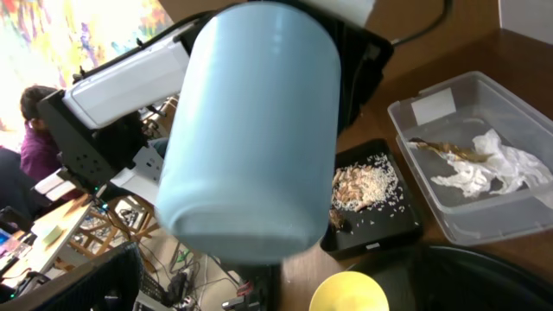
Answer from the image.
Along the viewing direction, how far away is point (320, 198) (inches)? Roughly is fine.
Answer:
4 inches
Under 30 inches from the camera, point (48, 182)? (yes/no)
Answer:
No
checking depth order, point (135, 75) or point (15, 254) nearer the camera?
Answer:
Point (135, 75)
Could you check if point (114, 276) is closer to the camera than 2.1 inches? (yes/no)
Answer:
No
